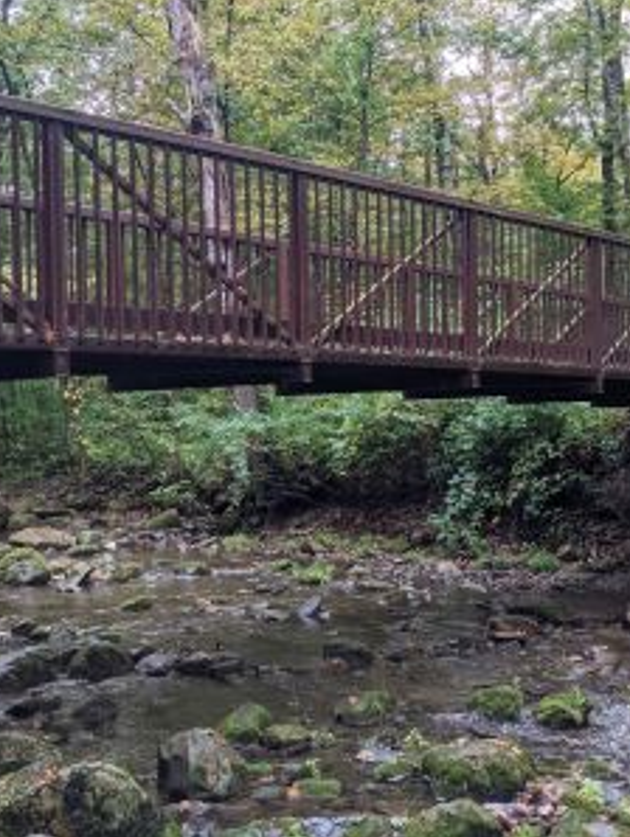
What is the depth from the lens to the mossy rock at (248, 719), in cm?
830.5
